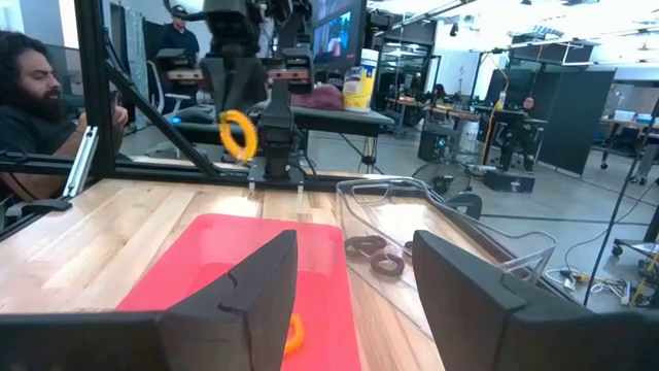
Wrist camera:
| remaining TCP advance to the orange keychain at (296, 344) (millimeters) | 156 |
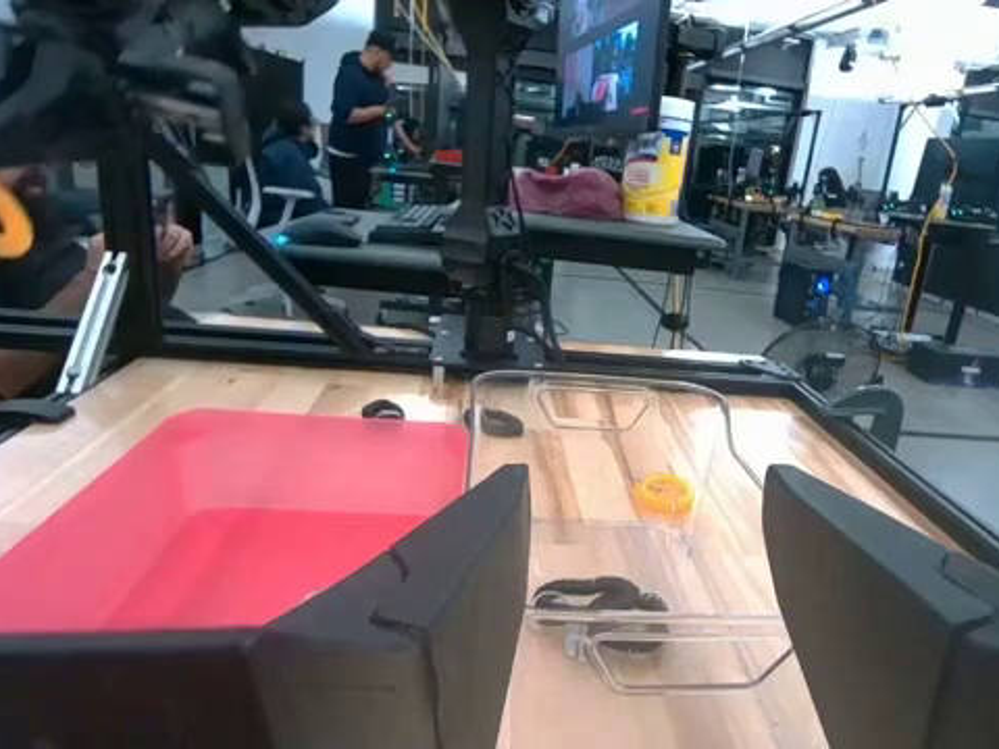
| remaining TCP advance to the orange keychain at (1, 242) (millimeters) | 242 |
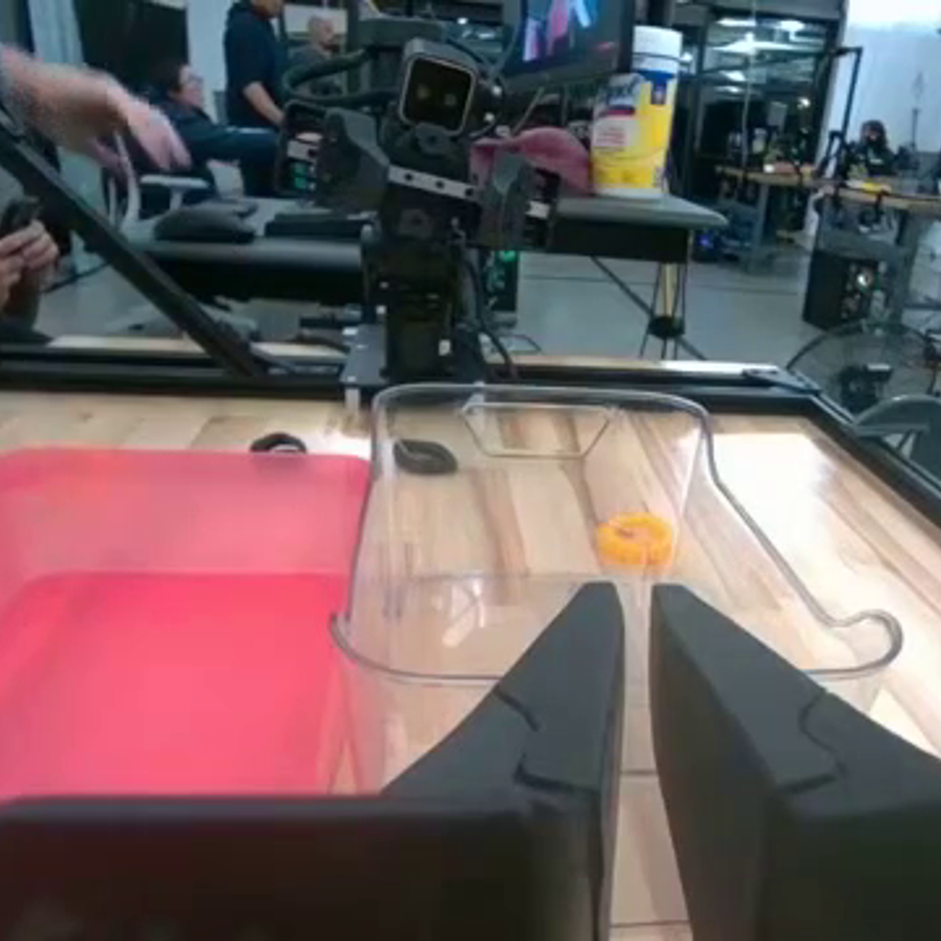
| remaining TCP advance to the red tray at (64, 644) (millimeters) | 239 |
